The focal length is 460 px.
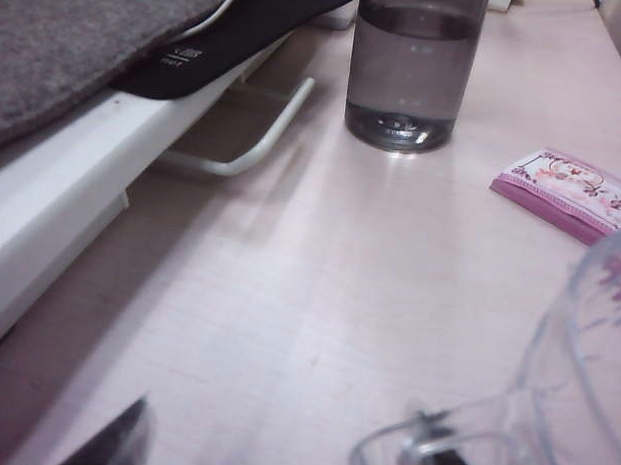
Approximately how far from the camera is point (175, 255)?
20.7 cm

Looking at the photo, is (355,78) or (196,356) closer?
(196,356)

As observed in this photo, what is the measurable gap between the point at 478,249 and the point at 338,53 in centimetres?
23.9

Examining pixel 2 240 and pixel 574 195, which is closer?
pixel 2 240

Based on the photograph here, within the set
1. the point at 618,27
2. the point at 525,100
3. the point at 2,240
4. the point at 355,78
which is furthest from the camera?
the point at 618,27

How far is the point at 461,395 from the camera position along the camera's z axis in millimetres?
164

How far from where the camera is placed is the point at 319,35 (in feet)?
1.36

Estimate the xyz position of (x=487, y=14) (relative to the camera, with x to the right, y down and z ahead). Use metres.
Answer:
(0.191, -0.235, 0.495)

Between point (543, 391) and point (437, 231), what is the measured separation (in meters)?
0.09

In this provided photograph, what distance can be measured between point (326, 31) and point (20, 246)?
35.8 centimetres

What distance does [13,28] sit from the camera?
19.8cm

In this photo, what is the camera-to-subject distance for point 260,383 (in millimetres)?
164

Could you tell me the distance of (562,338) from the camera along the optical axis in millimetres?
187

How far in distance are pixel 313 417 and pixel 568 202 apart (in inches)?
6.90

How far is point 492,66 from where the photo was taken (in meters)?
0.39

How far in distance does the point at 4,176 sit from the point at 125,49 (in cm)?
8.0

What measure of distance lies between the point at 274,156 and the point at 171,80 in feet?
0.27

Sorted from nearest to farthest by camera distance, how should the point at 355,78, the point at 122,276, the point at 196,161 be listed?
the point at 122,276 → the point at 196,161 → the point at 355,78

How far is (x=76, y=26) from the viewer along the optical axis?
201 millimetres

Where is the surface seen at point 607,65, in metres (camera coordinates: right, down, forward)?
(0.264, -0.149, 0.404)

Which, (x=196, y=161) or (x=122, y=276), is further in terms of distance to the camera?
(x=196, y=161)

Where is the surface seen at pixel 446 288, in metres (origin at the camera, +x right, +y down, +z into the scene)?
(0.060, 0.025, 0.201)

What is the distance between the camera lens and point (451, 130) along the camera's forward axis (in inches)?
11.39
